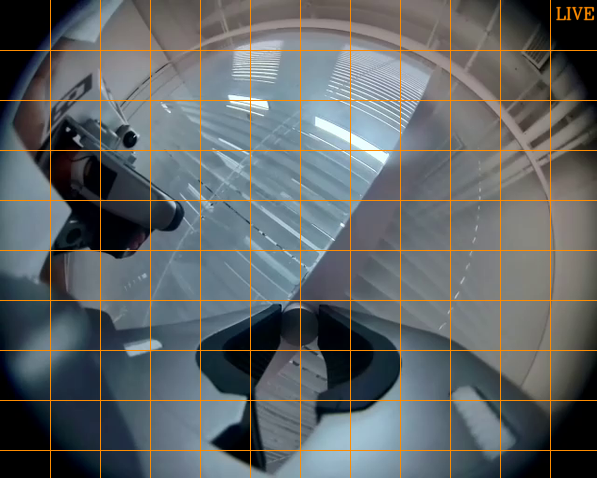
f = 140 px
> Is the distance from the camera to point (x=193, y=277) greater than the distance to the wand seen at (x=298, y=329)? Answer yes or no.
yes
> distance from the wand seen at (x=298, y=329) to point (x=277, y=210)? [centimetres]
about 12.3 cm
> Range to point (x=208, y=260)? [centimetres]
about 15.5 cm
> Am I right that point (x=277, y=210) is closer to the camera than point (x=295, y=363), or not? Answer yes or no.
no
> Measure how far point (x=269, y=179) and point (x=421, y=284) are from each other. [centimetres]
about 21.4 cm
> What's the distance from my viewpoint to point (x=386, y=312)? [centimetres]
about 11.6 cm
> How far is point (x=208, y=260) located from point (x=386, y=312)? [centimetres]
about 20.7 cm
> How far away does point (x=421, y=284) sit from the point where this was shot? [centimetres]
about 11.7 cm
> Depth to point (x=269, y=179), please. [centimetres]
about 16.9 cm
